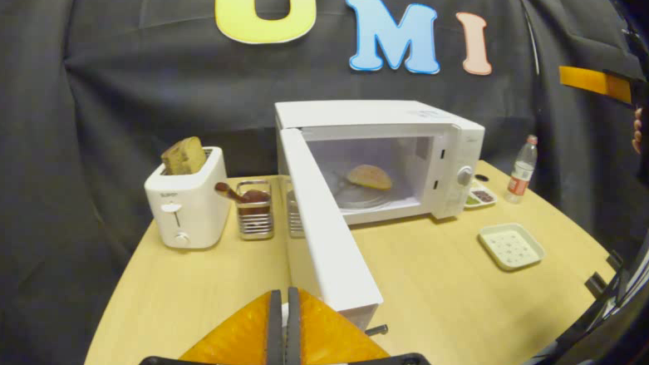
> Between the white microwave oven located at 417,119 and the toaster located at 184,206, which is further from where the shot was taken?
white microwave oven
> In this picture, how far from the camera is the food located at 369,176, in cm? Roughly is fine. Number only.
68
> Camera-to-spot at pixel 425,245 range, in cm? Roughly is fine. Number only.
55
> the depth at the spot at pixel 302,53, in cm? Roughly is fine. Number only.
72
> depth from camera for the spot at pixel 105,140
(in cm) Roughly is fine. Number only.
60
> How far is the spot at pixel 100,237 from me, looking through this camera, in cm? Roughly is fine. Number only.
63
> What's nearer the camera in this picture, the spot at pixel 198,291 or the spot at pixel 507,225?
spot at pixel 198,291
